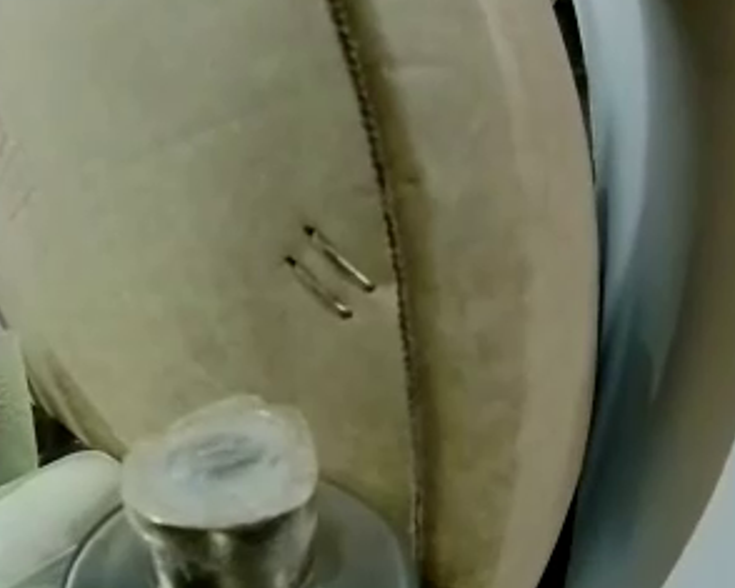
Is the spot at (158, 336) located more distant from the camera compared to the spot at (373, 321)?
yes
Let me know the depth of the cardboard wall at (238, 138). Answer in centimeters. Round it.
roughly 6 cm
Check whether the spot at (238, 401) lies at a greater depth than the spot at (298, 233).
yes
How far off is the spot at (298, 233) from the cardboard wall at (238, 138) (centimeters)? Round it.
roughly 2 cm
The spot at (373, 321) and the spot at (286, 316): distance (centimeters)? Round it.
roughly 2 cm
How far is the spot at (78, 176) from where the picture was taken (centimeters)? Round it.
roughly 9 cm
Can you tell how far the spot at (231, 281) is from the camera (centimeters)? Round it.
roughly 8 cm
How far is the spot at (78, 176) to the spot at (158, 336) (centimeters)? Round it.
roughly 6 cm
